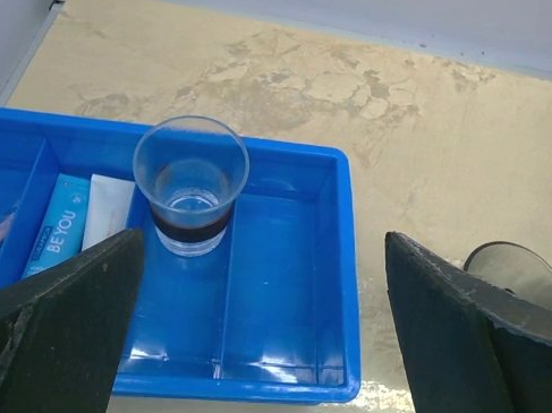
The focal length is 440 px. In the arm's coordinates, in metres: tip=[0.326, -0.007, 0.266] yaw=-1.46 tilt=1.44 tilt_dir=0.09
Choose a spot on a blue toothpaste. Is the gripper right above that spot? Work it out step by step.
Blue toothpaste: at (59, 234)
Where the gripper would land: (227, 371)
Gap right in the image ≈ -0.145 m
Gap up in the image ≈ 0.096 m
Image right, in the arm's axes = (cos(yaw), sin(yaw)) = (cos(-1.46), sin(-1.46)) = (0.111, -0.994)
Image up, in the arm's axes = (-sin(yaw), cos(yaw)) = (0.994, 0.111)
Move = gap right × image right + gap up × image up = -0.145 × (0.111, -0.994) + 0.096 × (0.994, 0.111) = (0.079, 0.155) m
Target = tip + move = (0.326, -0.007) + (0.079, 0.155) = (0.405, 0.148) m
Distance to move = √(0.079² + 0.155²) = 0.174 m
Lined up (within 0.02 m)? 0.174 ≥ 0.02, so no
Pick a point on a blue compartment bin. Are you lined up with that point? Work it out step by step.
Blue compartment bin: at (293, 269)
Where the gripper would land: (227, 371)
Gap right in the image ≈ 0.054 m
Gap up in the image ≈ 0.088 m
Image right, in the arm's axes = (cos(yaw), sin(yaw)) = (cos(-1.46), sin(-1.46)) = (0.111, -0.994)
Image up, in the arm's axes = (-sin(yaw), cos(yaw)) = (0.994, 0.111)
Move = gap right × image right + gap up × image up = 0.054 × (0.111, -0.994) + 0.088 × (0.994, 0.111) = (0.093, -0.044) m
Target = tip + move = (0.326, -0.007) + (0.093, -0.044) = (0.419, -0.051) m
Distance to move = √(0.093² + (-0.044)²) = 0.103 m
Lined up (within 0.02 m)? 0.103 ≥ 0.02, so no
